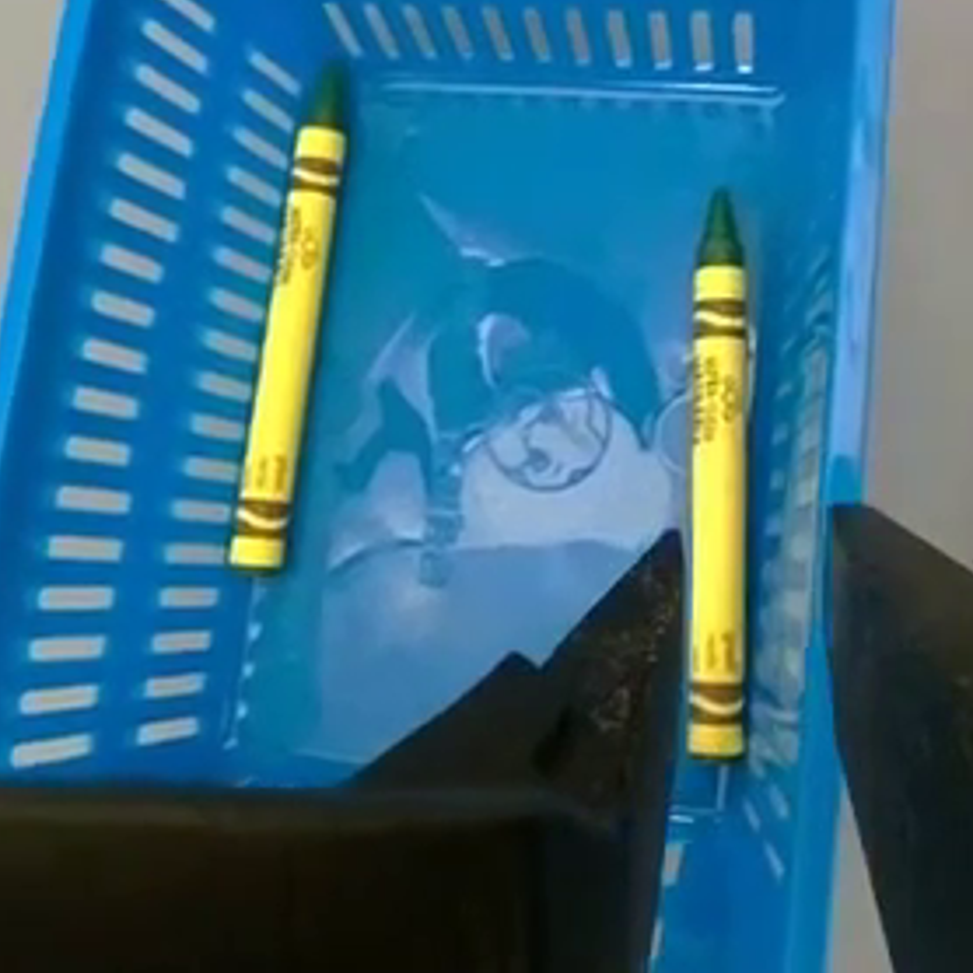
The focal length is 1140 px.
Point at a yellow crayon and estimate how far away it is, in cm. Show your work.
Pixel: (316, 166)
Edges: (254, 570), (330, 68)
Apparent size = sqrt((330 - 254)^2 + (570 - 68)^2) = 508 px
Physical size ≈ 8.9 cm
Distance from the camera = focal length * physical size / apparent size = 1140 * 8.9 / 508 = 20.0 cm
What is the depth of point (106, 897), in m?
0.036
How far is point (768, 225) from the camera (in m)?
0.194
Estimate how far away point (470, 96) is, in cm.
20.6
